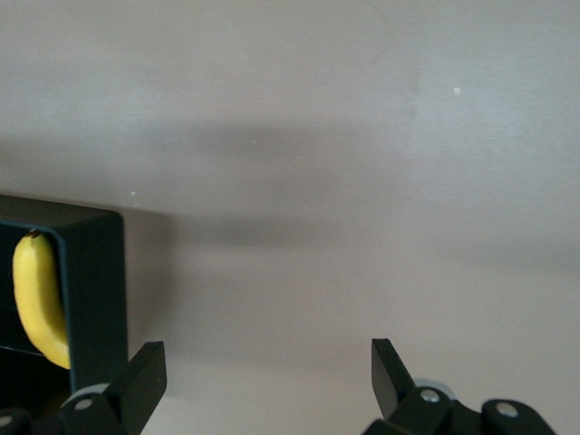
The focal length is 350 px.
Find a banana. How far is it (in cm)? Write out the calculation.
Pixel: (37, 298)
Edge pixels: (27, 234), (49, 360)
Size in the image = √((49 - 27)² + (360 - 234)²) = 128 px
True size ≈ 15.5 cm
Depth = focal length · true size / size in the image = 350 · 15.5 / 128 = 42.4 cm
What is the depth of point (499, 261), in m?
0.343
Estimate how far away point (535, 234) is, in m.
0.331
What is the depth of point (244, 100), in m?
0.348
